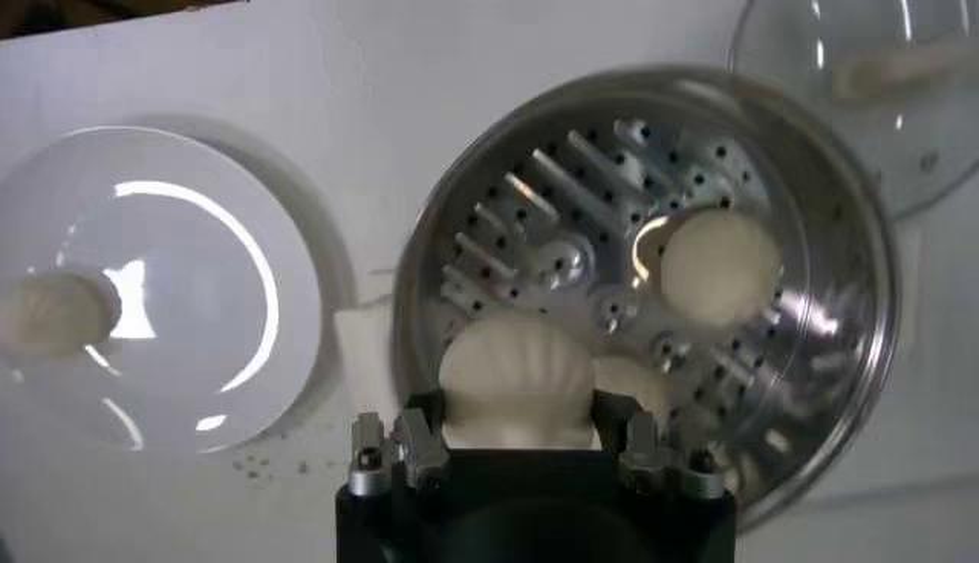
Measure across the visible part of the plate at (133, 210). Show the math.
Real size ≈ 31.4 cm
Edge pixels: (160, 130), (160, 449)
Size in the image = 449 − 130 = 319 px
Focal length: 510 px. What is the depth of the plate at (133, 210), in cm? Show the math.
Distance = focal length × real size ÷ size in the image = 510 × 31.4 ÷ 319 = 50.2 cm
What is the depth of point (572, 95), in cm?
25.7
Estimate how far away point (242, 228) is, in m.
0.467
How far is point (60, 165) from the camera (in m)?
0.448
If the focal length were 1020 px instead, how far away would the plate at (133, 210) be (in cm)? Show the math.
Distance = focal length × real size ÷ size in the image = 1020 × 31.4 ÷ 319 = 100.4 cm
